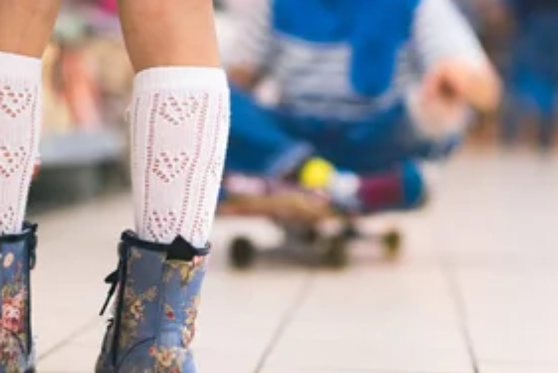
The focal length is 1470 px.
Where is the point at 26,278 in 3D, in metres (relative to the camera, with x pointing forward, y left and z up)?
(1.63, 0.27, -0.10)

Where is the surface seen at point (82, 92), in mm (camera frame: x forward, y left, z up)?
(4492, 593, 286)

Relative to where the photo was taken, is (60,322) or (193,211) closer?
(193,211)

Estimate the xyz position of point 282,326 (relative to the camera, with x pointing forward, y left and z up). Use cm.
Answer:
(230, -1, -22)

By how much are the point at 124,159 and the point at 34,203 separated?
2.42 feet

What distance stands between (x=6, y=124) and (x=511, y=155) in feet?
26.8

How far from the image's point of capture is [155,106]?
1.57 metres

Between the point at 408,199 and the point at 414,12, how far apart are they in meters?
0.40

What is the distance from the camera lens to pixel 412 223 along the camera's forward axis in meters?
4.31

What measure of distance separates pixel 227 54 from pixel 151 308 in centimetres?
182

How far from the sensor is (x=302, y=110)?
3.25 meters

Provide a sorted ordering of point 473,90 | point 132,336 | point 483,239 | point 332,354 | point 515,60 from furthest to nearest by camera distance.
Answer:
point 515,60 > point 483,239 > point 473,90 > point 332,354 > point 132,336

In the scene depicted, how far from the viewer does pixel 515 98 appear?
10229 millimetres

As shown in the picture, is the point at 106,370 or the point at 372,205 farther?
the point at 372,205

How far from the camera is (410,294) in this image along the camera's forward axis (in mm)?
2742

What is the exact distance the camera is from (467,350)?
2120 millimetres

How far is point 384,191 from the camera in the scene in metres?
3.17

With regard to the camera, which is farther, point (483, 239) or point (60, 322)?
point (483, 239)

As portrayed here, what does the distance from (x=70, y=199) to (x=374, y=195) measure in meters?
1.81

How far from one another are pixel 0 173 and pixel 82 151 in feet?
8.73

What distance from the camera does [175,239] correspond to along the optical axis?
1579 millimetres

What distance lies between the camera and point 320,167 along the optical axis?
10.3 feet

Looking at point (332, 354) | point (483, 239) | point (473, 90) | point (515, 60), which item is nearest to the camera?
point (332, 354)
